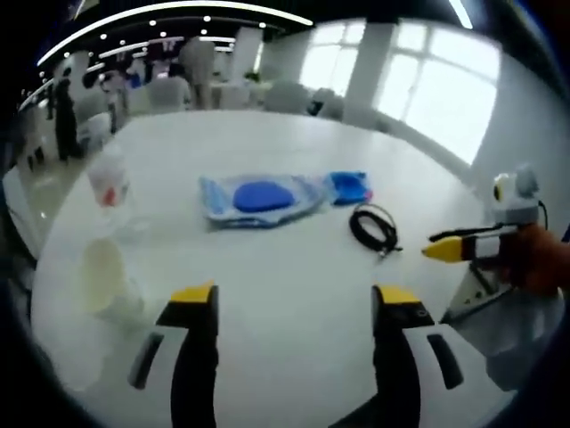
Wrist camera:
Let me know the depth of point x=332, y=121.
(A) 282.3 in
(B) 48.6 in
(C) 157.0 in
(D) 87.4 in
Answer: (B) 48.6 in
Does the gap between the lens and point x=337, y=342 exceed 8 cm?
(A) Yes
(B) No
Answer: (A) Yes
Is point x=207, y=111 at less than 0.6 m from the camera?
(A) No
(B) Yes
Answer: (A) No
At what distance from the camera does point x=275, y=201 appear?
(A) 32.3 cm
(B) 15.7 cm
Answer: (A) 32.3 cm
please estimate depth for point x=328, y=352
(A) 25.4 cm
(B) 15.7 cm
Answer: (B) 15.7 cm
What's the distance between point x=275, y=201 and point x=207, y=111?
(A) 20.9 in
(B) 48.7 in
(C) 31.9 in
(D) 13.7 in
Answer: (C) 31.9 in
